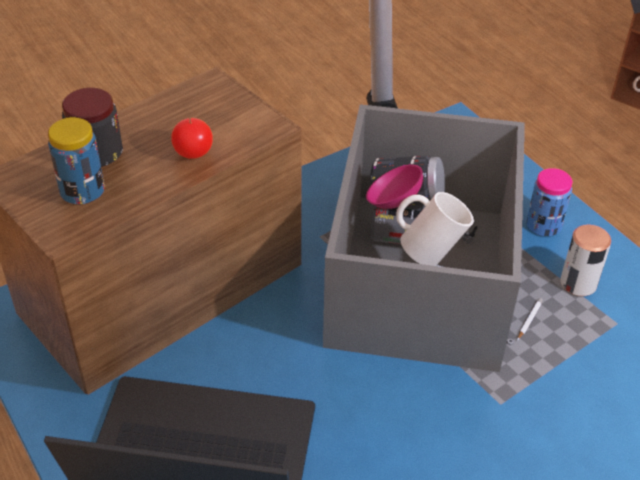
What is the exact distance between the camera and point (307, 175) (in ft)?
6.495

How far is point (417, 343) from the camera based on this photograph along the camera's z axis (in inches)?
63.42

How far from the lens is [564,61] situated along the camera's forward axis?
3763 mm

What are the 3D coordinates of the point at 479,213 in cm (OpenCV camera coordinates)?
(31.2, -5.2, 190.1)

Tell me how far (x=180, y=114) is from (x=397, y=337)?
1.684 ft

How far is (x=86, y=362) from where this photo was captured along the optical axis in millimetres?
1535

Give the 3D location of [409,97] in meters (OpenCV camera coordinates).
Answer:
(0.329, -0.525, 3.583)

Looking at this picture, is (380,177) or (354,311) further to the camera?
(380,177)

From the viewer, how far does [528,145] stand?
11.128ft

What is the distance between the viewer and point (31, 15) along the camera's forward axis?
394.6 cm

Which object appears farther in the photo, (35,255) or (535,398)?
(535,398)

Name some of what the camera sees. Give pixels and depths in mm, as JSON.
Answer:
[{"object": "mug", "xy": [434, 227], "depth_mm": 1594}, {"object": "jar", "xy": [75, 160], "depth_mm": 1379}]

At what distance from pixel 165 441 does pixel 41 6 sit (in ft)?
9.634

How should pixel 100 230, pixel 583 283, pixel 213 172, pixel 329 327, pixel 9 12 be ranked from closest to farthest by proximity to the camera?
1. pixel 100 230
2. pixel 213 172
3. pixel 329 327
4. pixel 583 283
5. pixel 9 12

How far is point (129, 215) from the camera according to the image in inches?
56.26

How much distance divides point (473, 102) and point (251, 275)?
2057 mm

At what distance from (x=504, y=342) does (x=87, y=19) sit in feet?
9.395

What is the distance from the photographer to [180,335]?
1665 mm
